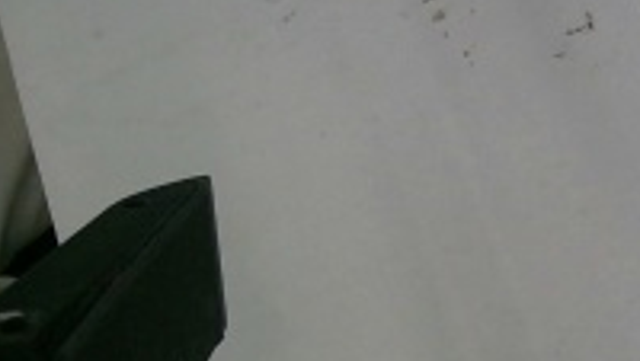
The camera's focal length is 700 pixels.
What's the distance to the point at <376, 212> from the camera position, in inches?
11.3 in
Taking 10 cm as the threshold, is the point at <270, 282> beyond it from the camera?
yes
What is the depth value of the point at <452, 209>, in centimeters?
28.0 cm
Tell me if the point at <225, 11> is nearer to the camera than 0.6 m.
yes
